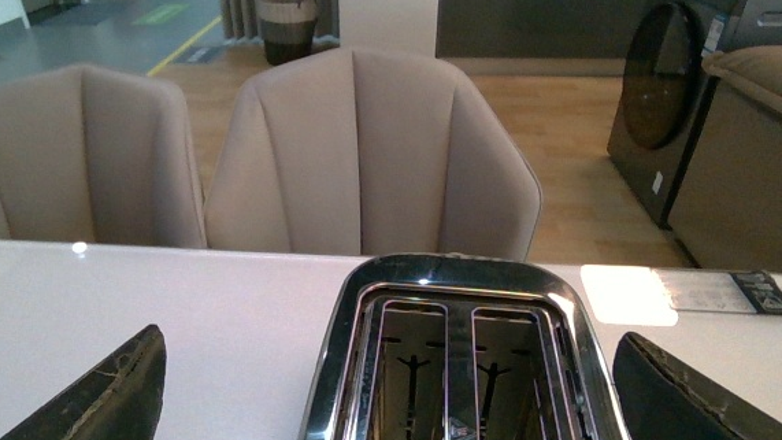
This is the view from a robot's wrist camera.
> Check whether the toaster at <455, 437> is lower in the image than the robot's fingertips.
Yes.
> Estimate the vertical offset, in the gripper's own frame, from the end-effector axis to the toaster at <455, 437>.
Down 144 mm.
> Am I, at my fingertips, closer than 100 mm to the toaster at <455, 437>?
No.
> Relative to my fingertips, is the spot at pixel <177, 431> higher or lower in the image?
Lower.
